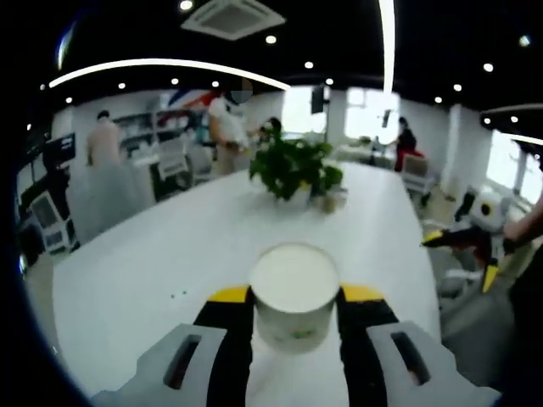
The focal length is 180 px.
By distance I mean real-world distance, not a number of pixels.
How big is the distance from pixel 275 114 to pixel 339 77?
229.7cm

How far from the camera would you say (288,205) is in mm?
795

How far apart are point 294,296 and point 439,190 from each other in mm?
5419

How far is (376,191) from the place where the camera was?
3.428 ft

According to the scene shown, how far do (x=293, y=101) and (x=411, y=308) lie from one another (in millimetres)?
5615

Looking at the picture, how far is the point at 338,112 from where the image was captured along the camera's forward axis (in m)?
4.503

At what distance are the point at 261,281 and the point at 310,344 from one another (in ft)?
0.229

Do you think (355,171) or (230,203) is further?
(355,171)

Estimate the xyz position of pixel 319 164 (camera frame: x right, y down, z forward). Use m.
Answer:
(0.112, -0.164, 0.663)

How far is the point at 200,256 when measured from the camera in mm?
466

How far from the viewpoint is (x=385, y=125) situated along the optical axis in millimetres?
2341

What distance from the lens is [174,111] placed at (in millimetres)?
3651

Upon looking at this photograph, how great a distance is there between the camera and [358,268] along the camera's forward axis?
0.455 metres

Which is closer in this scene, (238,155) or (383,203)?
(383,203)

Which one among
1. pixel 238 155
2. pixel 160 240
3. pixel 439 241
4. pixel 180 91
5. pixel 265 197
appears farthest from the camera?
pixel 180 91

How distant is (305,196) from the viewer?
0.756 meters

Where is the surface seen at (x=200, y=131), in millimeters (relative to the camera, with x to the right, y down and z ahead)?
(-2389, -2072, 4091)

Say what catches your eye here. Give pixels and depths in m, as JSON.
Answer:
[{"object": "held cup", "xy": [293, 296], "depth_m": 0.090}, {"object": "white tabletop", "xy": [153, 271], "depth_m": 0.378}, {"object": "potted plant", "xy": [294, 169], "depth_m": 0.605}]
